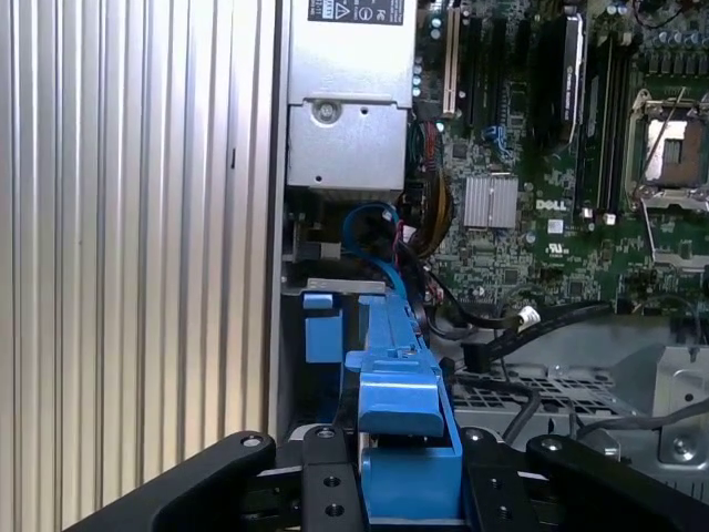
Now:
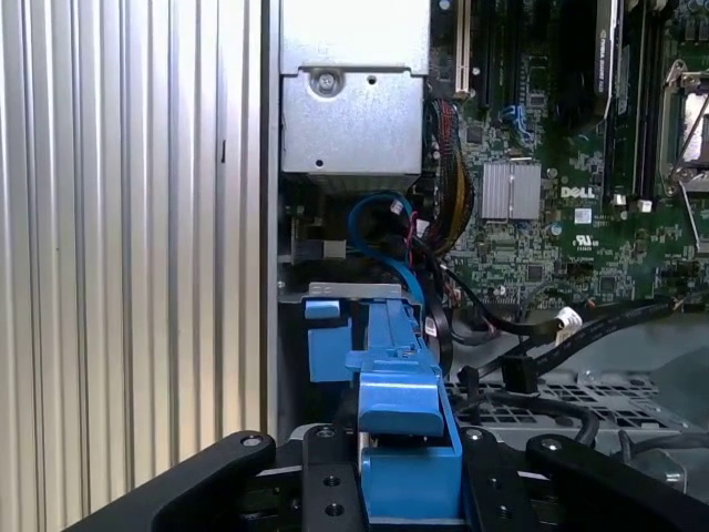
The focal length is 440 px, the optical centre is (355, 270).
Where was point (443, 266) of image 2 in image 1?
[426, 268]
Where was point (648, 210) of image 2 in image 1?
[612, 222]
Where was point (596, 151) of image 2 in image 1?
[568, 168]
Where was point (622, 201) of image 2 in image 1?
[588, 214]
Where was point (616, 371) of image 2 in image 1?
[582, 367]
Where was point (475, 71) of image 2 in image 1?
[461, 94]
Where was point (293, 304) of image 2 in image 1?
[292, 296]
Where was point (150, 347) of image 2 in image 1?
[161, 333]
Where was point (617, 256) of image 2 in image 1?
[585, 263]
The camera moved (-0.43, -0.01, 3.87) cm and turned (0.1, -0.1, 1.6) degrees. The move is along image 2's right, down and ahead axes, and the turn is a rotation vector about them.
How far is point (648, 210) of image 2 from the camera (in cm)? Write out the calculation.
Match in image 1: (612, 222)
Lens distortion: small
Corrected for the turn = (612, 222) rotated by (-0.1, 0.1, -1.6) degrees = (612, 216)
Shift in x = 612 - 648 = -36 px
Pixels from centre = 612 - 355 = 257 px
Depth = (focal length · move right - pixels from centre · move ahead) / shift = (440 · (-0.43) - 257 · 3.87) / (-36) = (-189.2 - 994.59) / (-36) = -1183.79 / (-36) = 32.9 cm
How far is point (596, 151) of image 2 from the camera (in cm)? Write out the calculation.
Match in image 1: (568, 168)
Lens distortion: small
Corrected for the turn = (568, 168) rotated by (-0.1, 0.1, -1.6) degrees = (566, 163)
Shift in x = 566 - 596 = -30 px
Pixels from centre = 566 - 355 = 211 px
Depth = (focal length · move right - pixels from centre · move ahead) / shift = (440 · (-0.43) - 211 · 3.87) / (-30) = (-189.2 - 816.57) / (-30) = -1005.77 / (-30) = 33.5 cm
